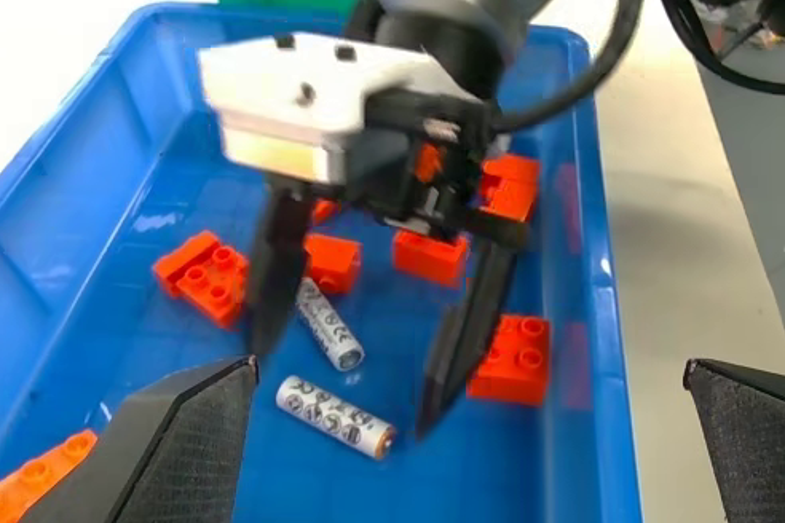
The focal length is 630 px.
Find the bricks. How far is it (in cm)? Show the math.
Location: (511, 357)
Edges: (505, 403), (518, 314)
Size in the image = sqrt((518 - 505)**2 + (403 - 314)**2) = 90 px
Physical size ~ 3.5 cm
Depth = focal length * physical size / size in the image = 630 * 3.5 / 90 = 24.5 cm
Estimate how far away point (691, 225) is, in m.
0.320
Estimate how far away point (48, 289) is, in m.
0.252
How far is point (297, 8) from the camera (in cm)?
32.7
